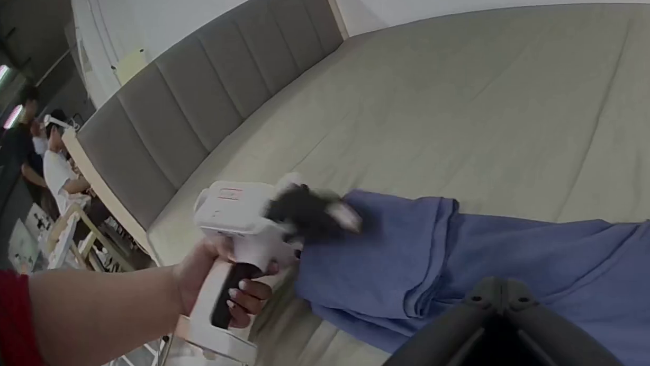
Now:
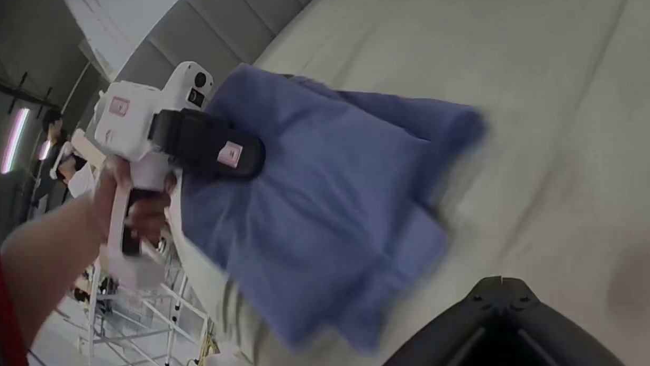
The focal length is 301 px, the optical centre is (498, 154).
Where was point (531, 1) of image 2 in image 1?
[527, 123]
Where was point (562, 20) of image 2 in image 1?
[550, 142]
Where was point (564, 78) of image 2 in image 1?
[553, 186]
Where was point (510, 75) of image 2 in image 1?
[515, 181]
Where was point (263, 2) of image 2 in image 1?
[267, 60]
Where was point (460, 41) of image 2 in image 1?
[474, 149]
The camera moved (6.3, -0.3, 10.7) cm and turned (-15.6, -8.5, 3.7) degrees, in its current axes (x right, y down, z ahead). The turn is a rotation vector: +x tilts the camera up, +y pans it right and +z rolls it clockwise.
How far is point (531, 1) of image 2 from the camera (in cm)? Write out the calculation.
In image 1: (527, 123)
Lens distortion: too large to triangulate
Depth ≈ 29.4 cm
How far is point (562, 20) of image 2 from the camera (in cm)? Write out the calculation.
In image 1: (550, 142)
Lens distortion: too large to triangulate
Depth ≈ 25.8 cm
